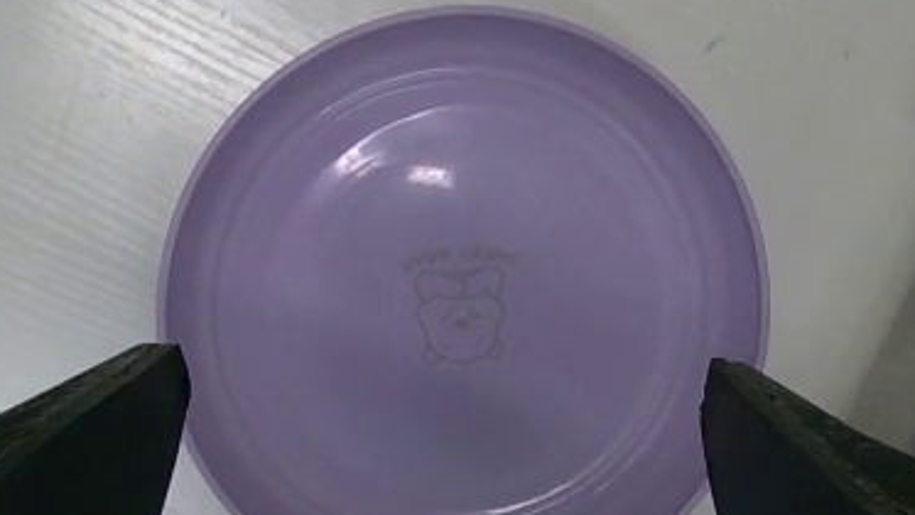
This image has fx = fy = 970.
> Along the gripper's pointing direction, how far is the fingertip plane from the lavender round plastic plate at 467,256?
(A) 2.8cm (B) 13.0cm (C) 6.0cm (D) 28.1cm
B
